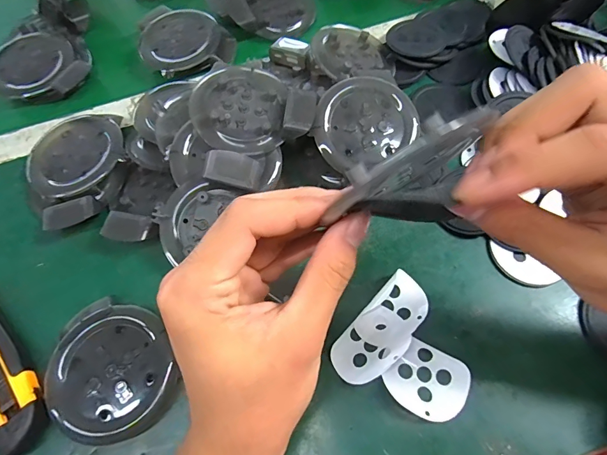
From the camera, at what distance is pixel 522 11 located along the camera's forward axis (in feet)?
1.200

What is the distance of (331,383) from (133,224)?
0.201 metres

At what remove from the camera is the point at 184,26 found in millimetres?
426

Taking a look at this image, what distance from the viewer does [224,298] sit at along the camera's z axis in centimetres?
15.8

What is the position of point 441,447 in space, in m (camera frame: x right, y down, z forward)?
(0.093, 0.147, 0.256)

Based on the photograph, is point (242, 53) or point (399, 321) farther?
point (242, 53)

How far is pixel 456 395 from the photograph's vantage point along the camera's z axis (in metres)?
0.269

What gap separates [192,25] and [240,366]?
0.404m

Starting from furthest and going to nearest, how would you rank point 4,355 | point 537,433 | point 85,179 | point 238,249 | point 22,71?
point 22,71 → point 85,179 → point 4,355 → point 537,433 → point 238,249

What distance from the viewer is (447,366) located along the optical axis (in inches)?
10.82

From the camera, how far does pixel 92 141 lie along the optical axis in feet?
1.189

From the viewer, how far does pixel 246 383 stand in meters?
0.161

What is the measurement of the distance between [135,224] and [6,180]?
0.158 meters

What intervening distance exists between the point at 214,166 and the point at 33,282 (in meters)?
0.188

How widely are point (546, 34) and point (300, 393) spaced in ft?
1.310

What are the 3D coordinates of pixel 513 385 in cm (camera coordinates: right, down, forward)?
(15.2, 11.4, 27.4)

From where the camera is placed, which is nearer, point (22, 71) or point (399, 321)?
point (399, 321)

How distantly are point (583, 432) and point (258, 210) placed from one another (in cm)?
27.2

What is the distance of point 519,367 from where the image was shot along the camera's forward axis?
0.278 meters

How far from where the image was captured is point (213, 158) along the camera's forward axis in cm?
29.1

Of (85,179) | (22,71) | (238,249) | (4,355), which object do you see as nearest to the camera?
(238,249)

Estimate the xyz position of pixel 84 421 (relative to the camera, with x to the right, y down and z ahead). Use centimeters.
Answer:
(-14.8, 13.2, 26.8)

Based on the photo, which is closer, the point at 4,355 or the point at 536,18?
the point at 4,355
